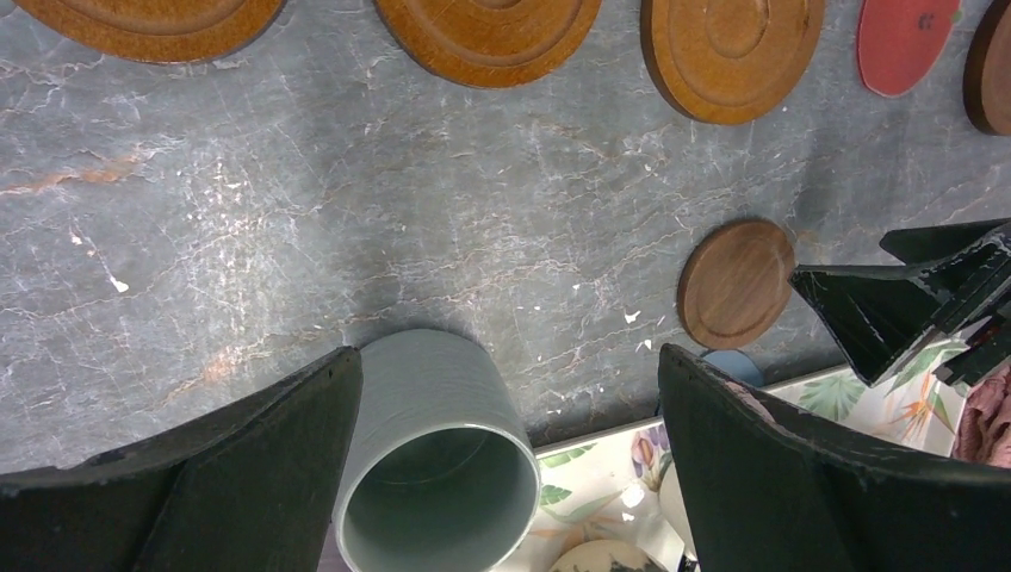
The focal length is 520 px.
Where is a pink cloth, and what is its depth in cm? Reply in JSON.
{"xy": [984, 428], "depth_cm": 45.8}
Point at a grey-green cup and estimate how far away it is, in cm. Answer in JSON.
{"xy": [440, 482], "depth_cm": 30.2}
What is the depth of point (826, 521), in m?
0.068
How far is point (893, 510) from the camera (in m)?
0.056
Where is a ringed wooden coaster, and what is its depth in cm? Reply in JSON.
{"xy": [735, 291], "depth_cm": 33.5}
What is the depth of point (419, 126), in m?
0.245
